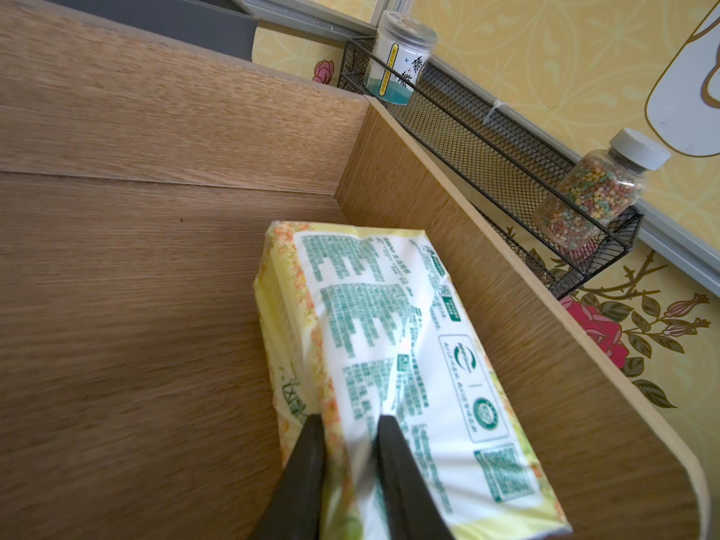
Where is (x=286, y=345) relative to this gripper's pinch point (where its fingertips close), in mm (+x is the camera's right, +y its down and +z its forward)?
(-24, -21, 19)

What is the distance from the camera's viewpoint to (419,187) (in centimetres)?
18.6

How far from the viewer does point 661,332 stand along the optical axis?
423 millimetres

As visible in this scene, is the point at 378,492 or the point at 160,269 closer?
the point at 378,492

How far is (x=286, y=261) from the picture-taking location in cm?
12.4

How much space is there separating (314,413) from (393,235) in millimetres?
95

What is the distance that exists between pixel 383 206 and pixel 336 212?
53 millimetres

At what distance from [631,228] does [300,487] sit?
0.436 m

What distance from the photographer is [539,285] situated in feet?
0.463

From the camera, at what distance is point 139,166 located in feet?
0.576

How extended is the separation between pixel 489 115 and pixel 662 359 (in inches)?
15.32

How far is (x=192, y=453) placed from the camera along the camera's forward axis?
0.113 m

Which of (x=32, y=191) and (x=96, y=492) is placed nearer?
(x=96, y=492)

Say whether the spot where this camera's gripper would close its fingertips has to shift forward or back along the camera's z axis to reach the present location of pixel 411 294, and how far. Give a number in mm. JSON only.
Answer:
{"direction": "forward", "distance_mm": 40}

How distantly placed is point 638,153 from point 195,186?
0.386 metres

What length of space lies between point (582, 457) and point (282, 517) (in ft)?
0.413

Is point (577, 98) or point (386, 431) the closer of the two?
point (386, 431)

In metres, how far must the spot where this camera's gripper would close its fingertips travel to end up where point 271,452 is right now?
0.048

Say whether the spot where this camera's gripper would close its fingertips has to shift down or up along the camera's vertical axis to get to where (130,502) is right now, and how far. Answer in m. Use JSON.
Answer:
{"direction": "down", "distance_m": 0.024}

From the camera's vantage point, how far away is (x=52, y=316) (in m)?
0.119

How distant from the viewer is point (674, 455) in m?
0.106

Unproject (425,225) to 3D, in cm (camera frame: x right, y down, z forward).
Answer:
(3.9, -2.5, 18.4)

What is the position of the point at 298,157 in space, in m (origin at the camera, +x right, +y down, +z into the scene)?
(-0.047, -0.079, 0.222)

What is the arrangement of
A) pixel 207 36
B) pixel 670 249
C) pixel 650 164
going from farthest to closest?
pixel 670 249
pixel 650 164
pixel 207 36

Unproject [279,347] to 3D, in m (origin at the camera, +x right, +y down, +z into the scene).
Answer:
(-0.032, 0.029, 0.120)

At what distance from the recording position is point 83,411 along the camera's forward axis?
0.347ft

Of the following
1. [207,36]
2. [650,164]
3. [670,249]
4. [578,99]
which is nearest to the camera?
[207,36]
